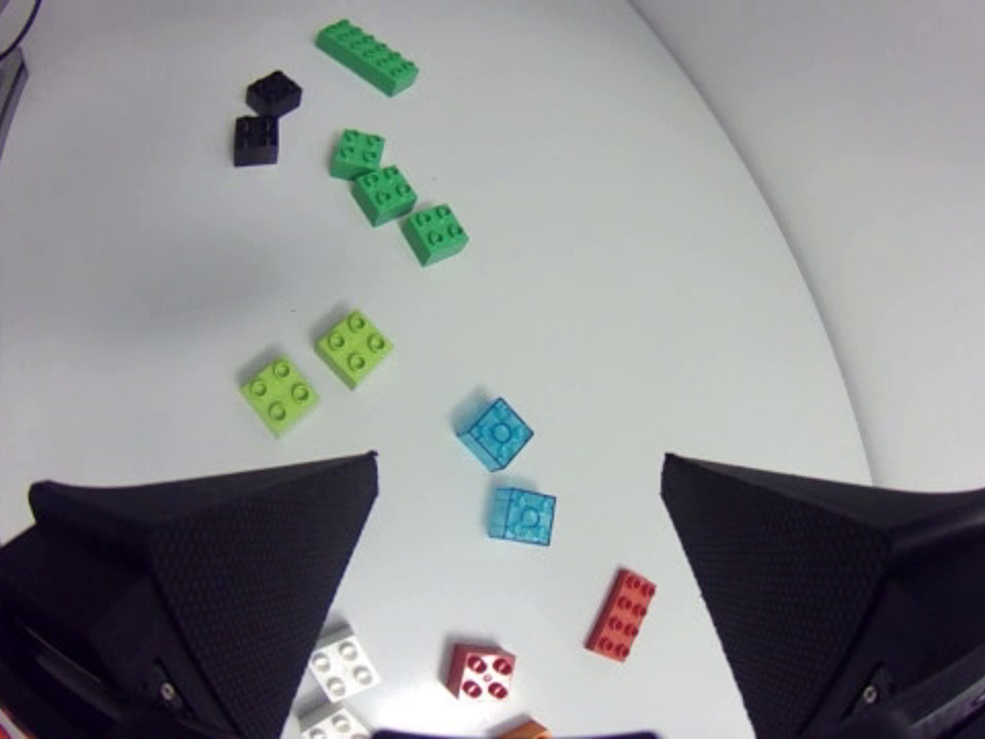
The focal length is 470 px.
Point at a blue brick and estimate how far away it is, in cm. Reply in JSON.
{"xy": [495, 438], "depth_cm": 26.6}
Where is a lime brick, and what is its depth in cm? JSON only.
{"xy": [353, 347], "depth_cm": 24.3}
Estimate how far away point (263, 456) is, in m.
0.218
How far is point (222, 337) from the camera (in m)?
0.225
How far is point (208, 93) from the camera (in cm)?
25.7
